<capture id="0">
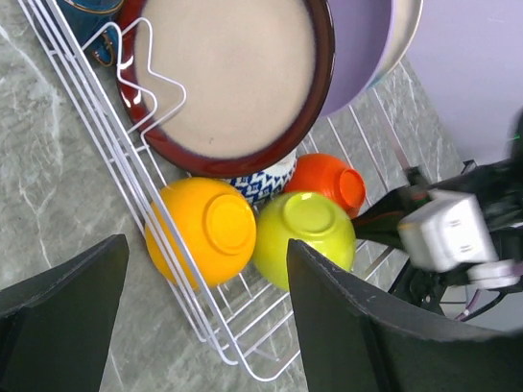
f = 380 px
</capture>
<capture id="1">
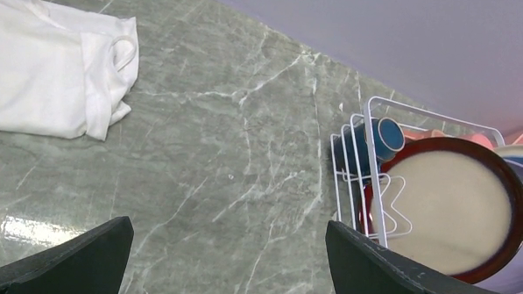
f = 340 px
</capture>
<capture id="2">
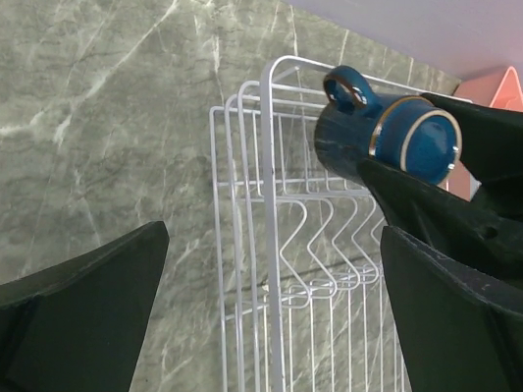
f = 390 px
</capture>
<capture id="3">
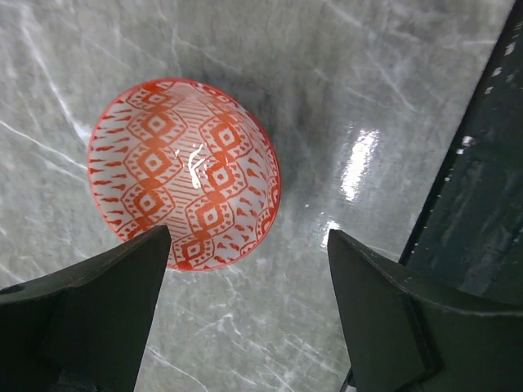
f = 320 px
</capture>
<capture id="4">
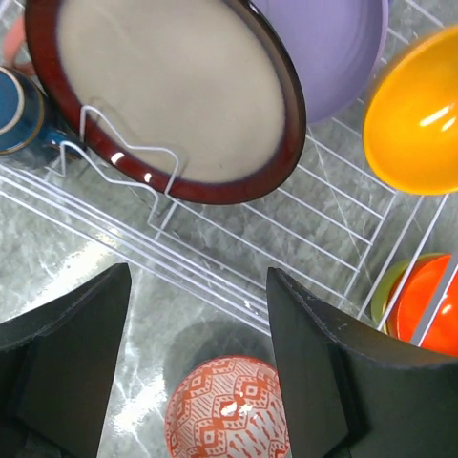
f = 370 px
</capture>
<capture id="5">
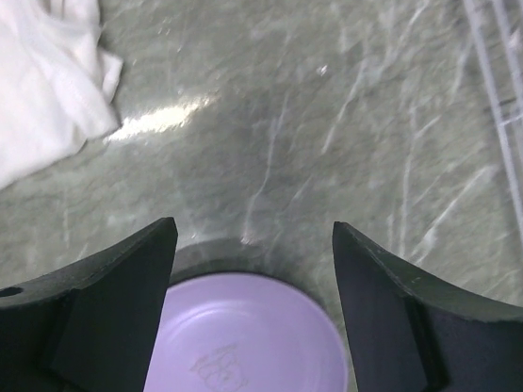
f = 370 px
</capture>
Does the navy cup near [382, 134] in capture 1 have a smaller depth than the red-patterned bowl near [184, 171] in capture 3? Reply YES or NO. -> NO
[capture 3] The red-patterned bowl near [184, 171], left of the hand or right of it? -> left
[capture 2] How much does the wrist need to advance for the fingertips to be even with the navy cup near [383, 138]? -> 0.085 m
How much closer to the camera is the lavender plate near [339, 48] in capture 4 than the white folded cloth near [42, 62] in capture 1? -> 0.128 m
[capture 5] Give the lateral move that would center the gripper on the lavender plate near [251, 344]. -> 0.008 m left
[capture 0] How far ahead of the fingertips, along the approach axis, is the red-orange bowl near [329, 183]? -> 0.212 m
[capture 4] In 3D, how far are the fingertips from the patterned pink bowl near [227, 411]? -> 0.273 m
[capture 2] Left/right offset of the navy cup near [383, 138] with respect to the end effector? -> 0.061 m right
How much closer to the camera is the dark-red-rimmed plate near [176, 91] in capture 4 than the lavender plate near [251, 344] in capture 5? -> 0.054 m
